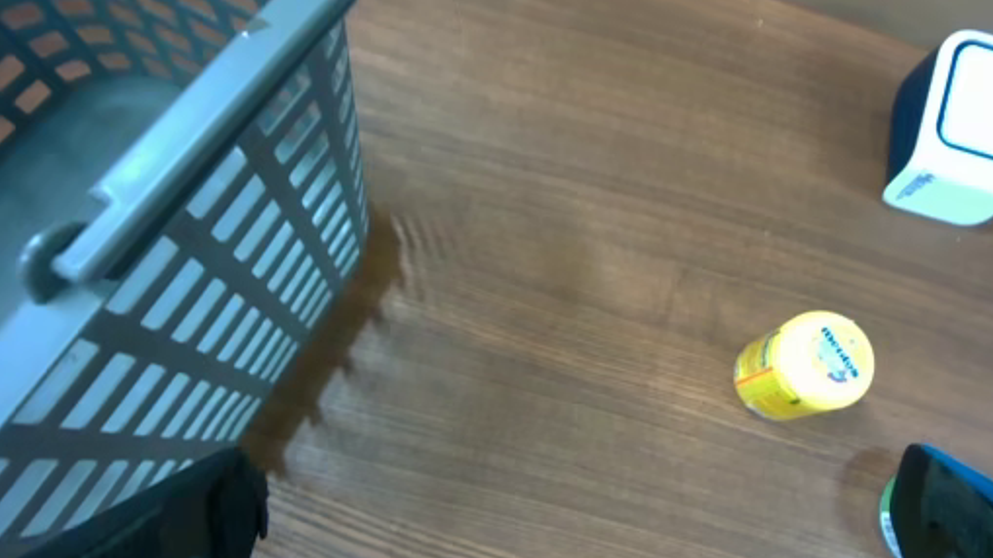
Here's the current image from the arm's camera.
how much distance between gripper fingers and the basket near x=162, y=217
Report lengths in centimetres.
approx. 12.9 centimetres

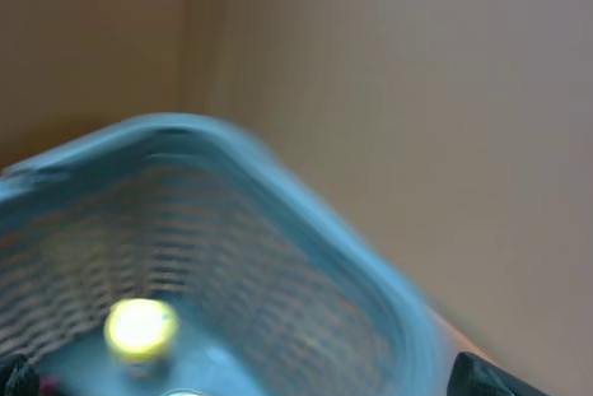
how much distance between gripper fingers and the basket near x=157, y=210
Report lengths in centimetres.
approx. 28.6 centimetres

